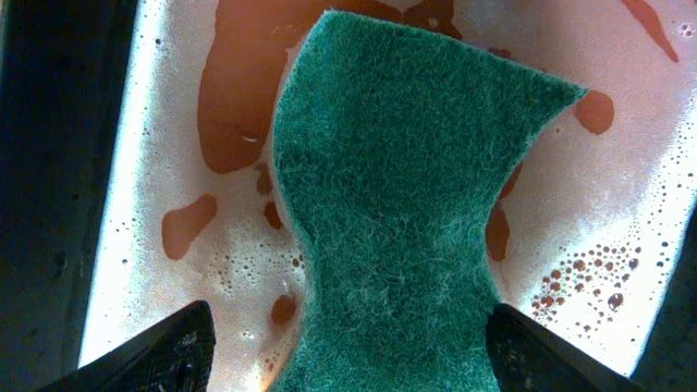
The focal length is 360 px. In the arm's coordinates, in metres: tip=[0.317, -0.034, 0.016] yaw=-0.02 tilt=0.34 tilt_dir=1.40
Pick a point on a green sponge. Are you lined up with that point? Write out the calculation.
Green sponge: at (403, 219)
Going straight down, the gripper lands at: (348, 321)
Offset right in the image ≈ 0.013 m
Offset up in the image ≈ 0.029 m
Image right, in the arm's axes = (cos(yaw), sin(yaw)) = (cos(-0.02), sin(-0.02)) = (1.000, -0.020)
Image up, in the arm's axes = (-sin(yaw), cos(yaw)) = (0.020, 1.000)
Move = offset right × image right + offset up × image up = 0.013 × (1.000, -0.020) + 0.029 × (0.020, 1.000) = (0.014, 0.029) m
Goal = tip + move = (0.317, -0.034) + (0.014, 0.029) = (0.331, -0.005) m
Distance to move = √(0.014² + 0.029²) = 0.032 m
Lined up (within 0.02 m)? 0.032 ≥ 0.02, so no
